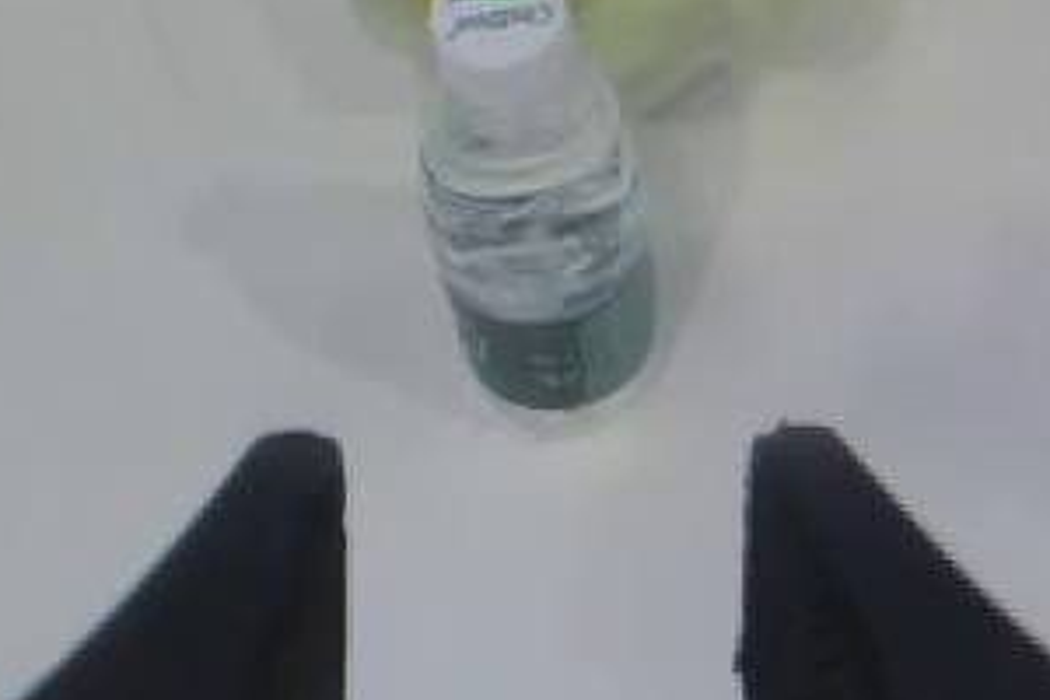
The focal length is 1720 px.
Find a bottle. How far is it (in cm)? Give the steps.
Position in the image: (533, 201)
Endpoints: (425, 203), (635, 168)
Apparent span = √((635 − 425)² + (203 − 168)²) = 213 px
Actual span ≈ 5.3 cm
Depth = focal length × actual span ÷ apparent span = 1720 × 5.3 ÷ 213 = 42.8 cm
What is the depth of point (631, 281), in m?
0.457
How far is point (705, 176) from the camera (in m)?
0.558
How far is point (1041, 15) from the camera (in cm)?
57.7
